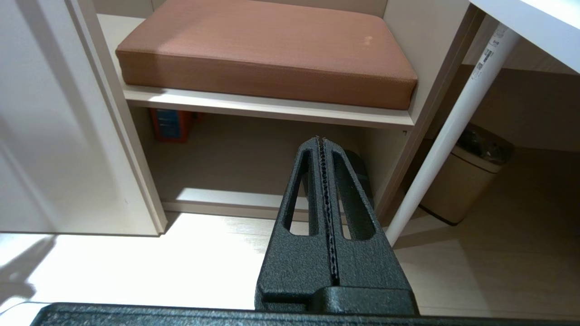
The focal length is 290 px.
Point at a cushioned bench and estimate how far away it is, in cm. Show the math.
Location: (267, 50)
Opposite edges: (127, 36), (409, 63)
Size in the image = sqrt((409 - 127)^2 + (63 - 36)^2) = 283 px
Actual size ≈ 65.4 cm
Distance from the camera = focal length * actual size / size in the image = 290 * 65.4 / 283 = 67.0 cm
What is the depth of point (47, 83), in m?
0.533
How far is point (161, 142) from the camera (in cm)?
107.3
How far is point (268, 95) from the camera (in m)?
0.686
